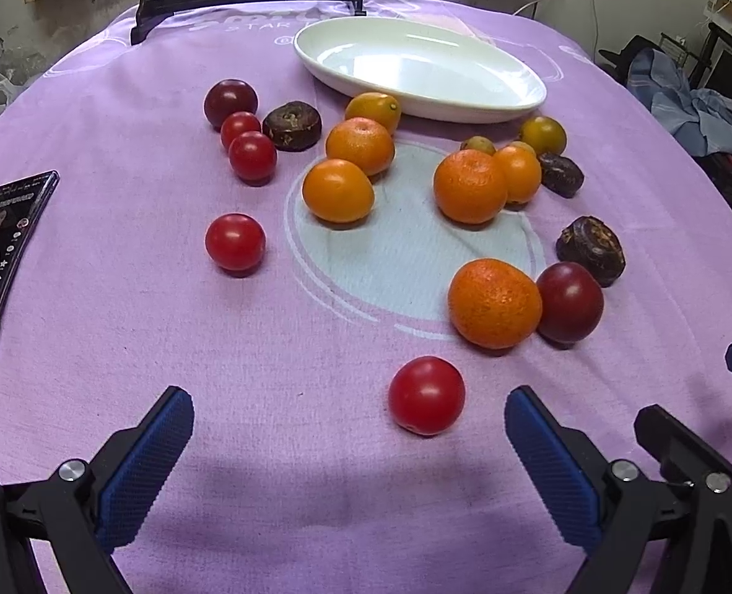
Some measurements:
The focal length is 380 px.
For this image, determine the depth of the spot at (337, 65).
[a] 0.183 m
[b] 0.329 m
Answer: b
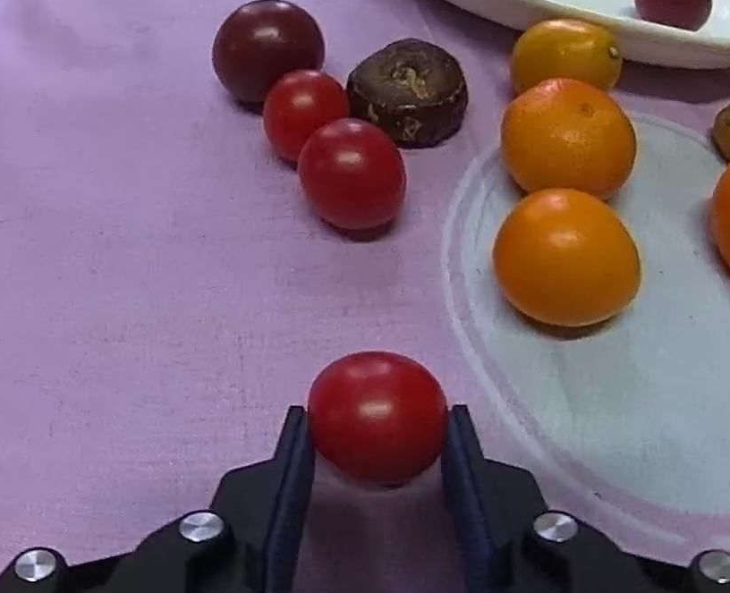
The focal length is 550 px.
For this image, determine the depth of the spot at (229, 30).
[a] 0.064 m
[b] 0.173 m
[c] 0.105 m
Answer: b
